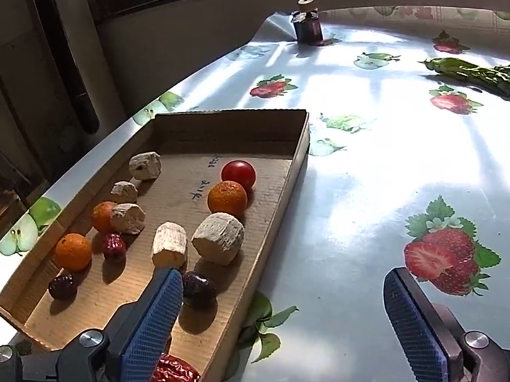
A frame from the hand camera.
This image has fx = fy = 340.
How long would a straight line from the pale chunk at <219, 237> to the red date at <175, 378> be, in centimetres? 10 centimetres
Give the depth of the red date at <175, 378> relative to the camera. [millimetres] 155 millimetres
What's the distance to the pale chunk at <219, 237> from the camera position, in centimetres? 23 centimetres
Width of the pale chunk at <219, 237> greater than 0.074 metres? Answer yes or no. No
